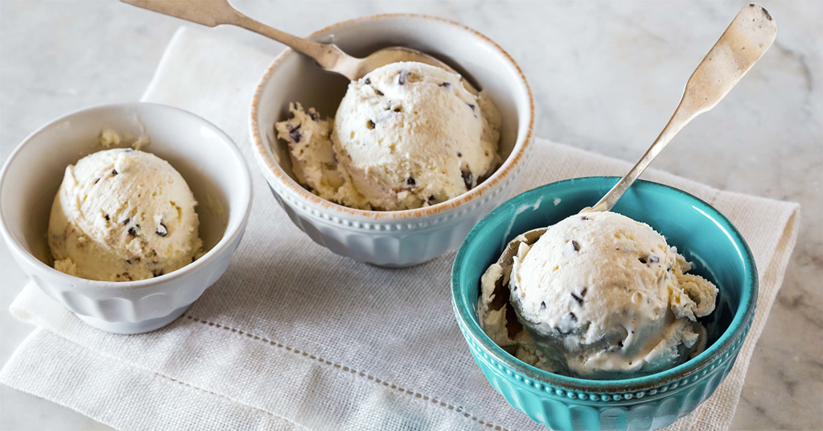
> Would you mind estimating how wide the scoop of ice cream at pixel (603, 299) is? Answer in cm. Just the number.
8.3
